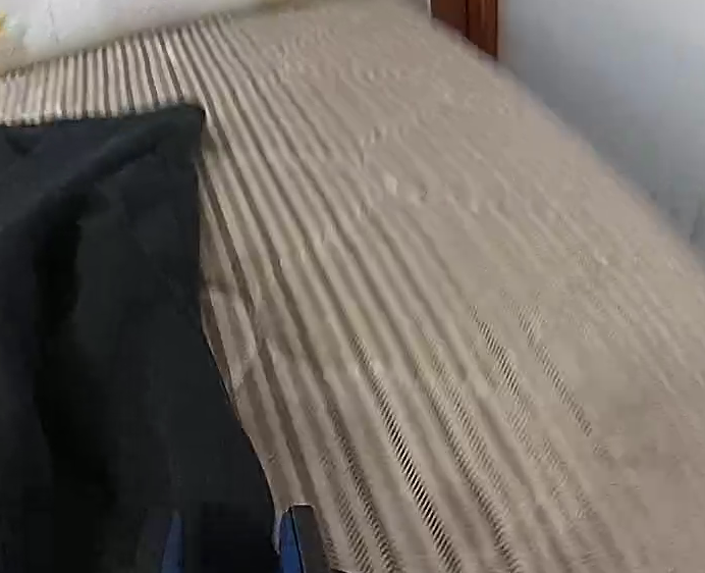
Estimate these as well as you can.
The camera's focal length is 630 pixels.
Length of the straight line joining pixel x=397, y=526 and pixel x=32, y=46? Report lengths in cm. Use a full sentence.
The distance of pixel x=397, y=526 from pixel x=32, y=46 is about 47 cm.
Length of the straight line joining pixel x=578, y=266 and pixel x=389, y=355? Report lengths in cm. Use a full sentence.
The distance of pixel x=578, y=266 from pixel x=389, y=355 is about 10 cm.
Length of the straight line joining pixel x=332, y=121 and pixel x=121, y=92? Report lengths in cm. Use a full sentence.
The distance of pixel x=332, y=121 from pixel x=121, y=92 is about 15 cm.
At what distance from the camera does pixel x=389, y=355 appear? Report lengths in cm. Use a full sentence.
In this image, the depth of pixel x=389, y=355 is roughly 24 cm.
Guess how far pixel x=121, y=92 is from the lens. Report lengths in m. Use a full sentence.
The depth of pixel x=121, y=92 is 0.40 m.
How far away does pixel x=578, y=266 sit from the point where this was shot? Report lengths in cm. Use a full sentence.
The estimated depth of pixel x=578, y=266 from the camera is 27 cm.
